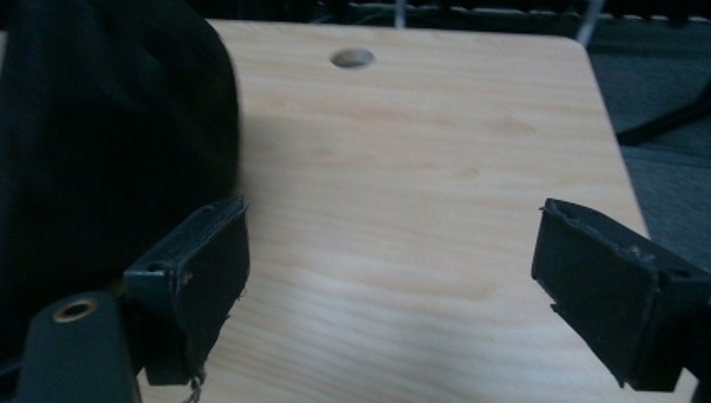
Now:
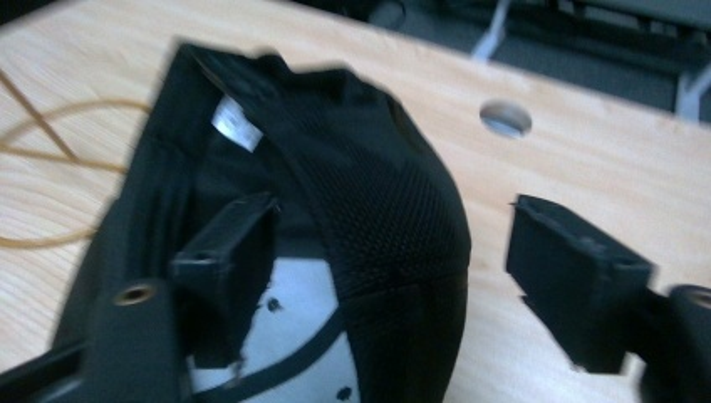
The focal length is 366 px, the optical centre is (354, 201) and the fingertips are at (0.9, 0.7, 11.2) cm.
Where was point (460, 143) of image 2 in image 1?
[313, 81]
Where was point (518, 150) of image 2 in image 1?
[362, 76]
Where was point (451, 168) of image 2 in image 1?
[303, 97]
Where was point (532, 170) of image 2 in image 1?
[373, 86]
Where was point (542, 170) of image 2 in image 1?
[381, 85]
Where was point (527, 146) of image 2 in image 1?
[369, 73]
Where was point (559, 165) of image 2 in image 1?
[395, 79]
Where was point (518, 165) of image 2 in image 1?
[362, 85]
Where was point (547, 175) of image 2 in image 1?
[385, 87]
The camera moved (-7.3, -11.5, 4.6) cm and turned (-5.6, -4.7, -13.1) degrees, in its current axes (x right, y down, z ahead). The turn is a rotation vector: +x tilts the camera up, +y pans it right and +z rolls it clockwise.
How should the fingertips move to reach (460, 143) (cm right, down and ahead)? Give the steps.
Same point in image 1: (313, 81)
Lens distortion: small
With the camera's turn undone = (313, 81) rotated by (5.6, 4.7, 13.1) degrees = (375, 38)
Shift in y = 38 − 143 = -105 px
Pixels from centre = 38 − 201 = -163 px
Depth = (focal length × move down − pixels from centre × move ahead) ÷ shift = (366 × (-11.5) − (-163) × 4.6) ÷ (-105) = (-4209 − (-749.8)) ÷ (-105) = -3459.2 ÷ (-105) = 32.9 cm
Right of the camera = (x − centre x) × depth ÷ focal length = (460 − 354) × 32.9 ÷ 366 = 9.5 cm
Down from the camera = (y − centre y) × depth ÷ focal length = (143 − 201) × 32.9 ÷ 366 = -5.2 cm
From the fingertips = (right, down, depth) − fingertips = (9.5, -5.2, 32.9) − (0.9, 0.7, 11.2) = (8.6, -5.9, 21.7) cm
Would the fingertips close on that exact spot? no
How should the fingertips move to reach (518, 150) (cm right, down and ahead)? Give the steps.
Same point in image 1: (362, 76)
Lens distortion: small
With the camera's turn undone = (362, 76) rotated by (5.6, 4.7, 13.1) degrees = (427, 42)
Shift in y = 42 − 150 = -108 px
Pixels from centre = 42 − 201 = -159 px
Depth = (focal length × move down − pixels from centre × move ahead) ÷ shift = (366 × (-11.5) − (-159) × 4.6) ÷ (-108) = (-4209 − (-731.4)) ÷ (-108) = -3477.6 ÷ (-108) = 32.2 cm
Right of the camera = (x − centre x) × depth ÷ focal length = (518 − 354) × 32.2 ÷ 366 = 14.4 cm
Down from the camera = (y − centre y) × depth ÷ focal length = (150 − 201) × 32.2 ÷ 366 = -4.5 cm
From the fingertips = (right, down, depth) − fingertips = (14.4, -4.5, 32.2) − (0.9, 0.7, 11.2) = (13.5, -5.2, 21.0) cm
Would the fingertips close on that exact spot? no
